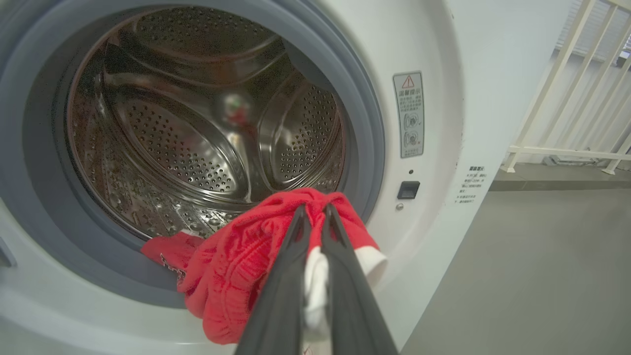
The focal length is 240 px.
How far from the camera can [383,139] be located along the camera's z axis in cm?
21.9

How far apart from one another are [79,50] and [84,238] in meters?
0.165

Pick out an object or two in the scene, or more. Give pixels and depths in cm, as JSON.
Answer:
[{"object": "drum", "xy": [196, 123], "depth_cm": 49.3}]

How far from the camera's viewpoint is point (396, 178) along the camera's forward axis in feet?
0.804

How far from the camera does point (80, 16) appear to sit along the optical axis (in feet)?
0.423

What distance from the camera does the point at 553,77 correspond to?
1.102 metres

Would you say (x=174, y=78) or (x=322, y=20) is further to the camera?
(x=174, y=78)

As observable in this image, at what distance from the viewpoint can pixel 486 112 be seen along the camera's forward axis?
8.21 inches

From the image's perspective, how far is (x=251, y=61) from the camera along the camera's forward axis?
434mm

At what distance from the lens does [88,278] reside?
8.45 inches

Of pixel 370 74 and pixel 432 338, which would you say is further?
pixel 432 338

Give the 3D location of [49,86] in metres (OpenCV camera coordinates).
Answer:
(-0.179, -0.058, 0.150)

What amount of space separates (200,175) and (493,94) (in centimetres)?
51.6

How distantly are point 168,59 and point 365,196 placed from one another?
1.331ft

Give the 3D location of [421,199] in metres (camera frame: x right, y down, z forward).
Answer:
(0.117, 0.031, 0.264)

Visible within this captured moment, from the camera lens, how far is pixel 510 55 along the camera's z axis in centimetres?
18.7

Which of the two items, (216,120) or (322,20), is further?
(216,120)

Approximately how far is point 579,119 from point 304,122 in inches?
68.80
